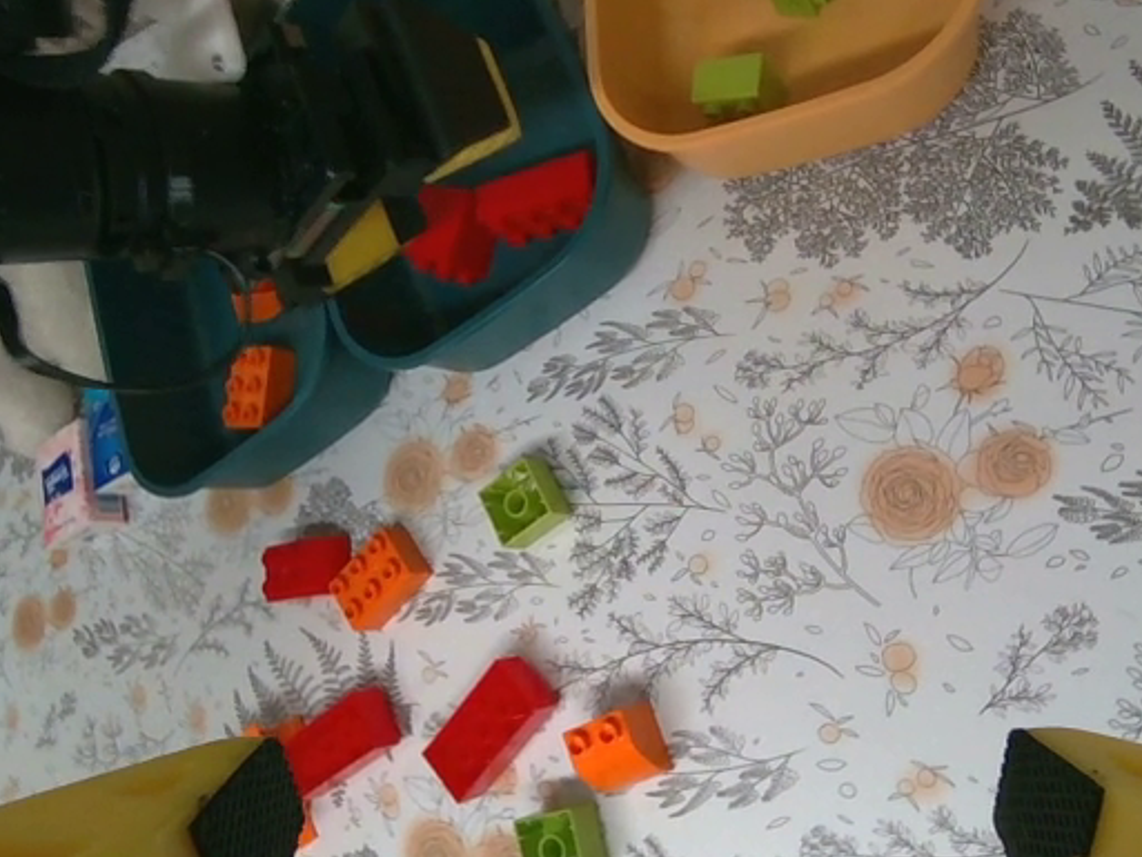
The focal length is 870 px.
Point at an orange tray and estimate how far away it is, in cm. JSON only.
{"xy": [655, 21], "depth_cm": 41.3}
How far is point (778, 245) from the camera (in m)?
0.39
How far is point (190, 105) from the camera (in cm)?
27.2
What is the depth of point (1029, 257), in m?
0.34
